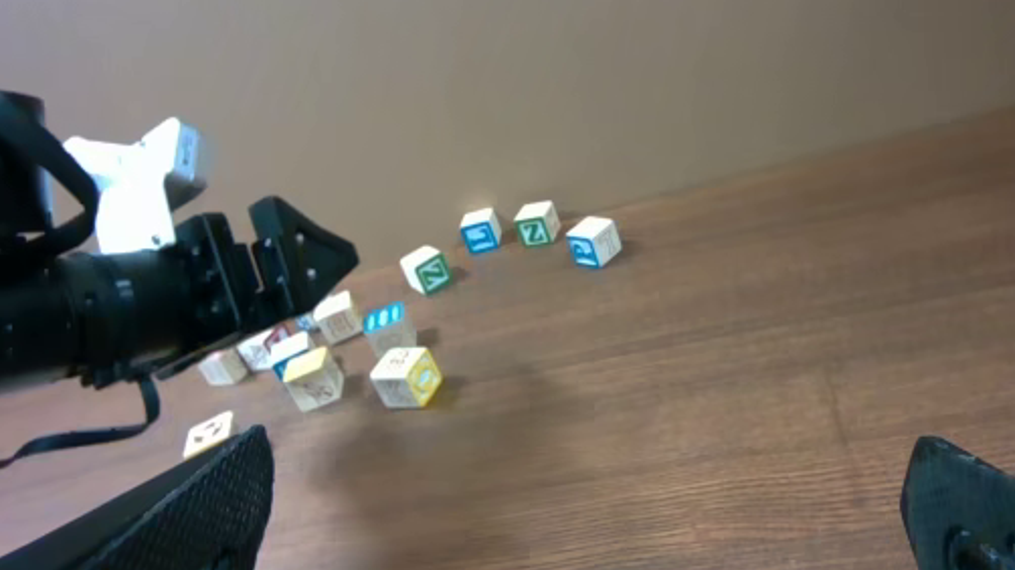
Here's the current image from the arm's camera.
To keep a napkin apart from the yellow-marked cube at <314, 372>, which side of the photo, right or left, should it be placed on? right
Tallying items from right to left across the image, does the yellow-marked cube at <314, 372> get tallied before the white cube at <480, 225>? no
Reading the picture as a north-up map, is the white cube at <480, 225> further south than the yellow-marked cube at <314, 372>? no
